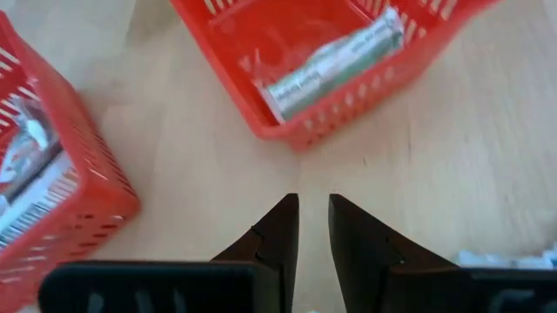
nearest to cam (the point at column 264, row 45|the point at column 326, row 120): the point at column 326, row 120
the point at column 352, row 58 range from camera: 6 in
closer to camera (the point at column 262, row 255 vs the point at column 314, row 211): the point at column 262, row 255
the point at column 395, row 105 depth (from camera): 6 in
